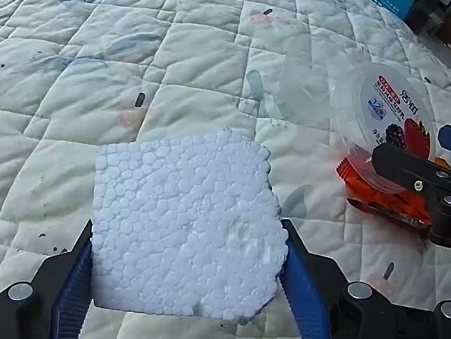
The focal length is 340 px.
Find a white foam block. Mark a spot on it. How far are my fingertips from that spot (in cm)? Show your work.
Where the fingertips would meet: pixel (186, 229), depth: about 13.1 cm
White foam block: pixel (189, 234), depth: about 10.3 cm
Ahead = object depth - fingertip depth = 10.3 - 13.1 = -2.8 cm
Right of the fingertips: about 0.1 cm
Down from the fingertips: about -0.6 cm
Straight-line distance = sqrt(ahead^2 + right^2 + down^2) = sqrt((-2.8)^2 + 0.1^2 + (-0.6)^2) = 2.9 cm
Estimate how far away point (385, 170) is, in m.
0.163
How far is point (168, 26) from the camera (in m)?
0.294
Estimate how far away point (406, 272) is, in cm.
19.4
